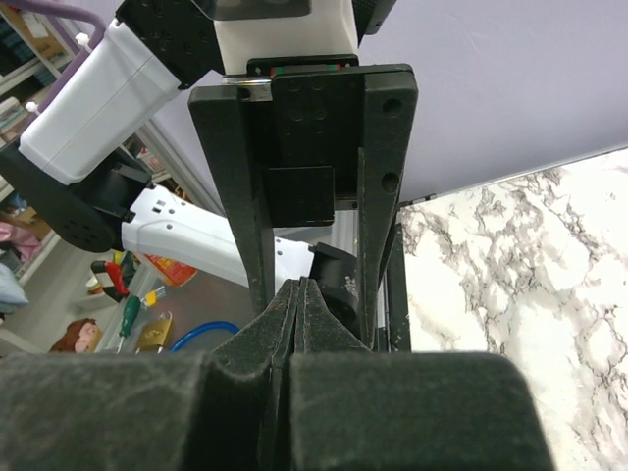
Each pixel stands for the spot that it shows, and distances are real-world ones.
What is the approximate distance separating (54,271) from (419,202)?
85.38 inches

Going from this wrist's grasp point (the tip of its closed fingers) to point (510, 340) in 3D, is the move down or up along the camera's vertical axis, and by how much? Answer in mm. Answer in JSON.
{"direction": "down", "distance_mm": 95}

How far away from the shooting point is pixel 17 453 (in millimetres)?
29

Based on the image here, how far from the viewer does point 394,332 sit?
50.1 cm

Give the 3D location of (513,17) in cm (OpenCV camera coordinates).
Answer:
(25.1, -28.1, 48.5)

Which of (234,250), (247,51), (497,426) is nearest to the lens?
(497,426)

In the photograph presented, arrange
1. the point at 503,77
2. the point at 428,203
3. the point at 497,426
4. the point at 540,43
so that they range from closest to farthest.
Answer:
the point at 497,426, the point at 540,43, the point at 503,77, the point at 428,203

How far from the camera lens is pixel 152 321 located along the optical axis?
28.79 inches

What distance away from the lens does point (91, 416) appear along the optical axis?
31mm

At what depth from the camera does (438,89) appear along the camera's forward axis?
56.1cm

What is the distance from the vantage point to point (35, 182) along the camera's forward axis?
32.7 centimetres

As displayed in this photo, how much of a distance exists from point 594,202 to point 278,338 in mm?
559

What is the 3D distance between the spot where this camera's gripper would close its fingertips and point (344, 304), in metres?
0.261

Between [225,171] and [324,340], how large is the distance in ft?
0.349

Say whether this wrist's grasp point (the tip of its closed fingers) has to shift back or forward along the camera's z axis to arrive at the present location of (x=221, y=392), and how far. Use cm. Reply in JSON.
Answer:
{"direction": "back", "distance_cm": 10.8}

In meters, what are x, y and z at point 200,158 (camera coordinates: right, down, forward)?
(-0.203, -0.138, 0.672)

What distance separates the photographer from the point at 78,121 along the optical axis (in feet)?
0.963

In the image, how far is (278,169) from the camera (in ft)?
0.630

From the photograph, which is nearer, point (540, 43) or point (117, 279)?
point (540, 43)

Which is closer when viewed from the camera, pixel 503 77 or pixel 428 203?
pixel 503 77

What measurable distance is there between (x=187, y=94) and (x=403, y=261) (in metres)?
0.419

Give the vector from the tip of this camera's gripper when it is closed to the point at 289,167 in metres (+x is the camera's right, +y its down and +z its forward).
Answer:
(-0.007, -0.055, 0.042)

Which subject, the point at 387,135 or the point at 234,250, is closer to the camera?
the point at 387,135

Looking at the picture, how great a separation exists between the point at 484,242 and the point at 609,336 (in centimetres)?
18.5

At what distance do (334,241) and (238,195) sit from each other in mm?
504

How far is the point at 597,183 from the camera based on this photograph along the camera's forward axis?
0.519m

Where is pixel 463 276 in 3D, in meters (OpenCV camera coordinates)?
(0.195, 0.051, 0.510)
